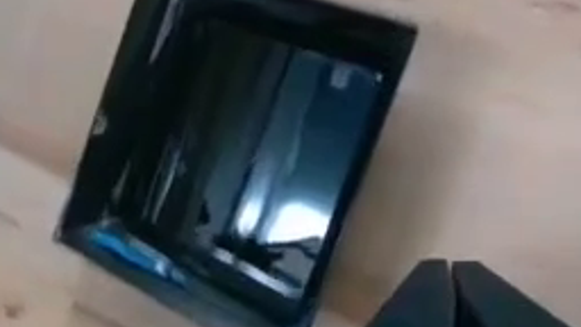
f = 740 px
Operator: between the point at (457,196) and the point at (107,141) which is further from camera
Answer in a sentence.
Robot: Between the point at (457,196) and the point at (107,141), the one lying at greater depth is the point at (107,141).
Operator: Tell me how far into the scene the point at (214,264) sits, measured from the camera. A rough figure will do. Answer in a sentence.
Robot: The z-distance from the camera to the point at (214,264) is 144 mm.
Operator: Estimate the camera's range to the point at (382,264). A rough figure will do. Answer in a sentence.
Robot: The picture puts the point at (382,264) at a depth of 133 mm.
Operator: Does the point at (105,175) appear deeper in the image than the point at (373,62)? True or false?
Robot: True.
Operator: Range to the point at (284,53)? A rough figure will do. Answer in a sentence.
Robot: Relative to the camera, the point at (284,53) sits at a depth of 142 mm.
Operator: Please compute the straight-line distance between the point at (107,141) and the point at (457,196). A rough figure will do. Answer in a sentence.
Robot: The real-world distance between the point at (107,141) and the point at (457,196) is approximately 72 mm.
